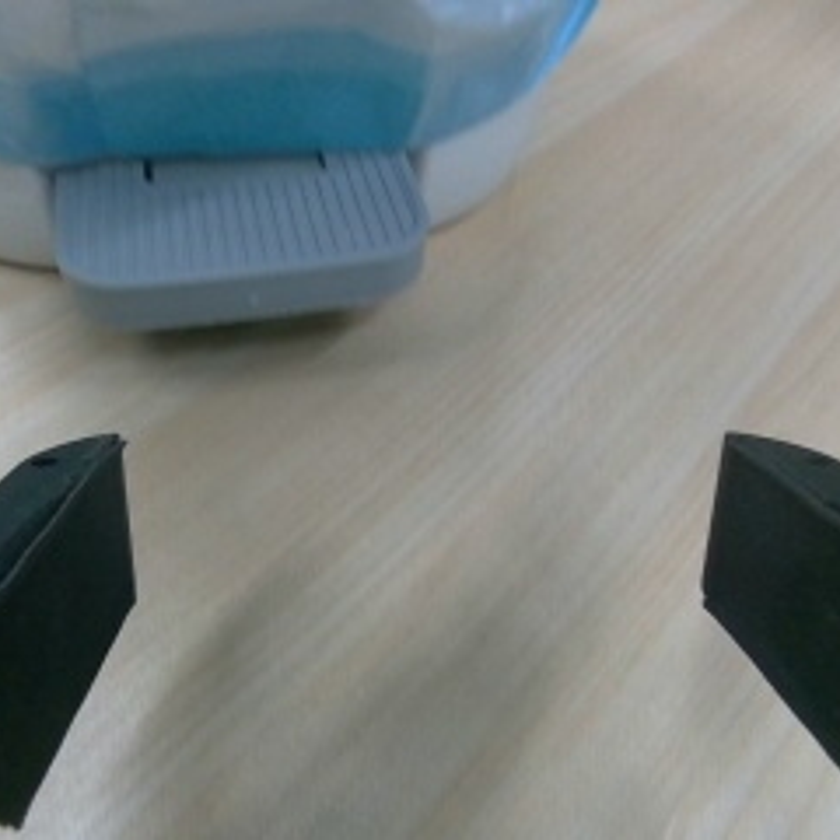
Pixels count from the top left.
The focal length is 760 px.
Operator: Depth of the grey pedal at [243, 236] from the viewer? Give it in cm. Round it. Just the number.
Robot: 14
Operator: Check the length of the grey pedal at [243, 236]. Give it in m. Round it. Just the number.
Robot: 0.07
